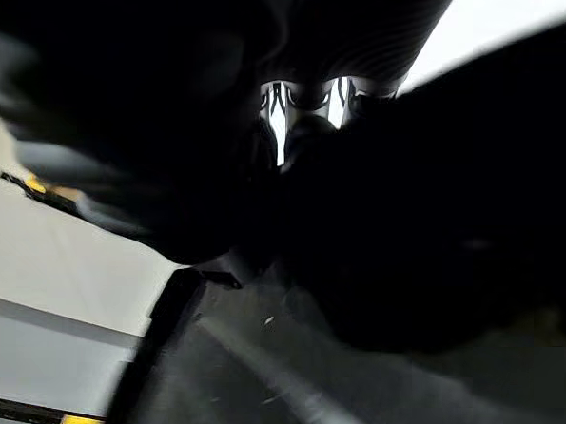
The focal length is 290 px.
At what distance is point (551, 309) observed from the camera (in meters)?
0.064

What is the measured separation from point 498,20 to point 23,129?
130 mm

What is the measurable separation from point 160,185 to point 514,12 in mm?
118

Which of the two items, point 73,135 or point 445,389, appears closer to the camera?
point 73,135

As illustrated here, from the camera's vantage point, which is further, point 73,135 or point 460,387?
point 460,387

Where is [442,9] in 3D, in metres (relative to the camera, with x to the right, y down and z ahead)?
(0.035, -0.044, 0.064)

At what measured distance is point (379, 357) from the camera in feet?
0.262

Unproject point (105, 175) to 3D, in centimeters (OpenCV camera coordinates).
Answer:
(-3.1, -0.6, 5.0)

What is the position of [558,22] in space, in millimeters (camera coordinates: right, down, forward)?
(80, -55, 83)

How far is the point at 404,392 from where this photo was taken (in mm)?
71

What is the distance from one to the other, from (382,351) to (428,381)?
12mm

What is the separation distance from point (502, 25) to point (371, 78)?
0.054 meters

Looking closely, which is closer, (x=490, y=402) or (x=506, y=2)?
(x=490, y=402)

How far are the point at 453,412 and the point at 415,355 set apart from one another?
0.014 m

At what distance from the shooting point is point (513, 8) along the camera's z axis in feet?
0.301

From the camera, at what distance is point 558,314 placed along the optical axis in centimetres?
6.2

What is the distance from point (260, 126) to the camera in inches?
2.80

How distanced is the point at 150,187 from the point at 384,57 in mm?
60

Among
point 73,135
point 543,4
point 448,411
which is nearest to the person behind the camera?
point 73,135

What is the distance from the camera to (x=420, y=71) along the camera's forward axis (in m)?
0.110

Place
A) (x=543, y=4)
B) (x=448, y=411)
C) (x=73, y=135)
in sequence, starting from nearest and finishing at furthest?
(x=73, y=135) → (x=448, y=411) → (x=543, y=4)

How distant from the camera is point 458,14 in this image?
0.106 meters

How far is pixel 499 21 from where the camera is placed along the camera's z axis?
94mm
